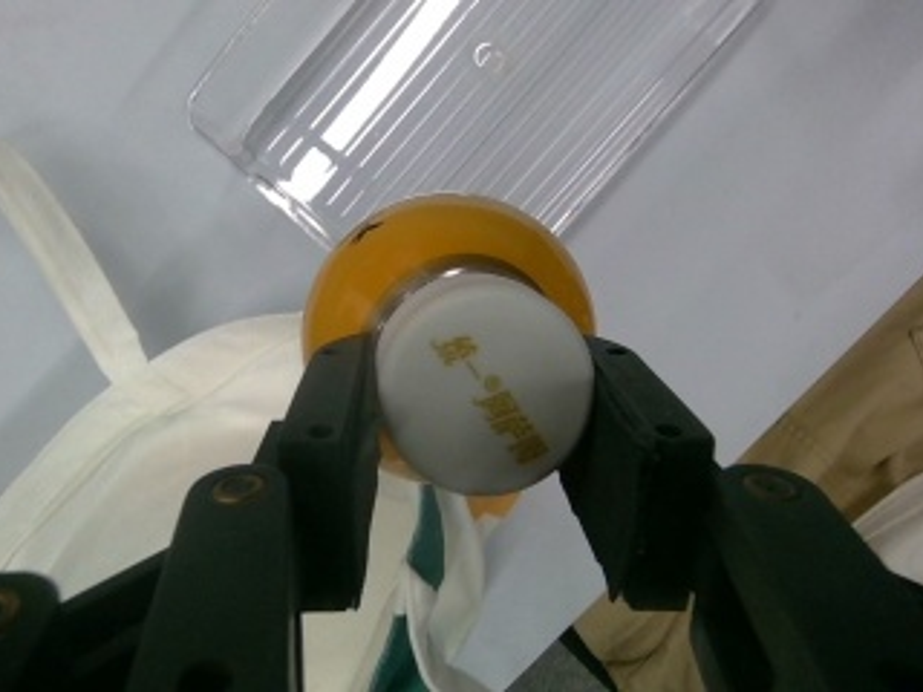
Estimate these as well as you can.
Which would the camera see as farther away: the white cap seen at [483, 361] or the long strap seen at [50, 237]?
I'd go with the long strap.
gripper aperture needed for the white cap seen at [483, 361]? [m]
Just about 0.031 m.
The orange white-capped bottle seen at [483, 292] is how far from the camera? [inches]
It's roughly 3.4 in from the lens.
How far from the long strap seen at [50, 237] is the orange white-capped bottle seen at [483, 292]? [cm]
~27.1 cm
